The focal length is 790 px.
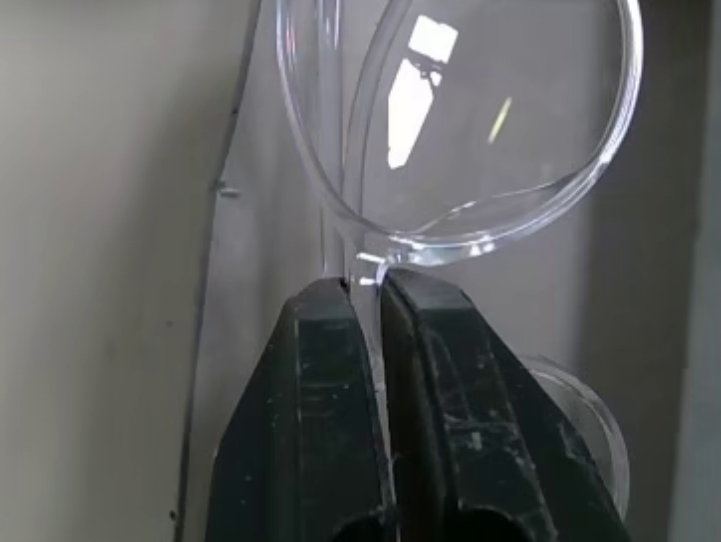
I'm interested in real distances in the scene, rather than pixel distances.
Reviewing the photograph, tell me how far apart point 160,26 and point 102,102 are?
2.3cm

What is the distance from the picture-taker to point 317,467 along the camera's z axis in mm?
65

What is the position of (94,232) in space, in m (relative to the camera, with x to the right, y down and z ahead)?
(-0.061, -0.009, 0.177)

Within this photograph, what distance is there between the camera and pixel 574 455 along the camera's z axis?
0.07 m

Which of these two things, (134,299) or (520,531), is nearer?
(520,531)

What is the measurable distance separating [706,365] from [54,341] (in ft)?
0.43

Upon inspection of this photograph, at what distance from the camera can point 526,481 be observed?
0.214ft

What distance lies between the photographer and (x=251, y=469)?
0.07 metres

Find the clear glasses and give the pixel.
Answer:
[465, 52]

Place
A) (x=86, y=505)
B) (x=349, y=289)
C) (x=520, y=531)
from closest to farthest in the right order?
(x=520, y=531) < (x=349, y=289) < (x=86, y=505)

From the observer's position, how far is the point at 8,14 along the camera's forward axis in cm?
19.1

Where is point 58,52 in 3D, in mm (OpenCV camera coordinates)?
(-75, -54, 186)

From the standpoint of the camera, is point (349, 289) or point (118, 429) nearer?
point (349, 289)

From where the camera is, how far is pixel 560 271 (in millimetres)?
155

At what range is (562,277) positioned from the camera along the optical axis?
15.5 centimetres

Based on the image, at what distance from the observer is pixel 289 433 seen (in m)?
0.07

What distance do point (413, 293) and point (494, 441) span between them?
0.96 inches
